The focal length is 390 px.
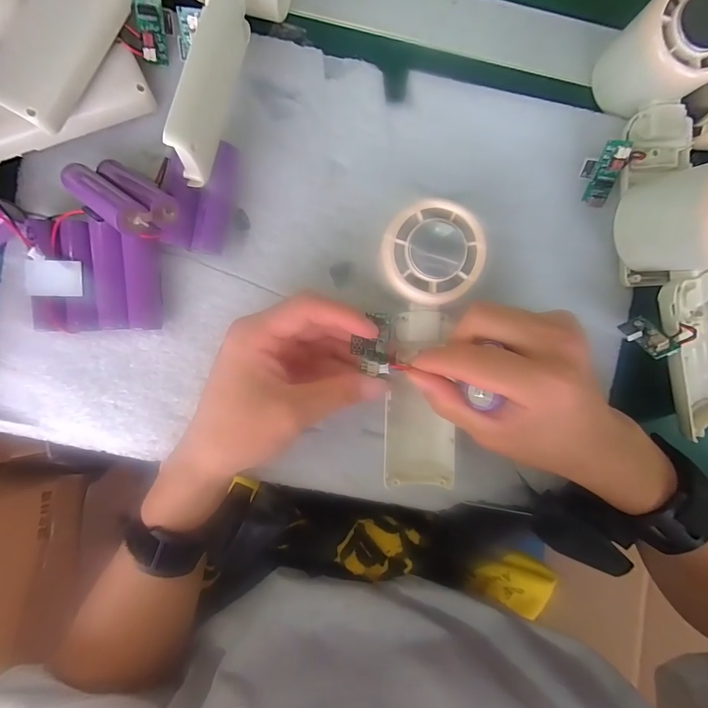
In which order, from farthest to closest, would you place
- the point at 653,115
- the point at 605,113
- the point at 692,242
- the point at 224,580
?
1. the point at 224,580
2. the point at 605,113
3. the point at 653,115
4. the point at 692,242

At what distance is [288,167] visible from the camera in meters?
0.253

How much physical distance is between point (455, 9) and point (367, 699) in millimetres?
432

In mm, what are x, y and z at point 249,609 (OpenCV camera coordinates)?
(-76, 184, 283)

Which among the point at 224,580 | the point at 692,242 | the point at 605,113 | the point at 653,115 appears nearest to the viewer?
the point at 692,242

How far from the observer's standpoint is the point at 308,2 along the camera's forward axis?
258mm

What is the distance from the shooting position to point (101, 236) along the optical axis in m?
0.232

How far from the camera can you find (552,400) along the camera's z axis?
178mm

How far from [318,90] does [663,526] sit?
329mm

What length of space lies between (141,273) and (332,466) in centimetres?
17.2

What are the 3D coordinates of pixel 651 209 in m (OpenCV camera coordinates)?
(0.170, -0.082, 0.225)

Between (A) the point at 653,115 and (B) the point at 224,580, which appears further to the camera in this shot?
(B) the point at 224,580

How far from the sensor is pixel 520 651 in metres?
0.265

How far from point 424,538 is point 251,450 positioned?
198 millimetres

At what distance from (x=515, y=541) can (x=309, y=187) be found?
12.75 inches

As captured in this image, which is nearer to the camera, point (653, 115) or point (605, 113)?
point (653, 115)

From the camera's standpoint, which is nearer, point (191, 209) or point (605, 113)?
point (191, 209)

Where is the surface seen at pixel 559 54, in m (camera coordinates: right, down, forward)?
(0.138, -0.201, 0.263)

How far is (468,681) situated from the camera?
0.784 feet

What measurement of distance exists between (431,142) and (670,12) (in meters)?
0.140

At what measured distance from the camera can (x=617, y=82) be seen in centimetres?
25.0

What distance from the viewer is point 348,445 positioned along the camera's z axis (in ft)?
0.864

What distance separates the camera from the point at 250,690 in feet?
0.752
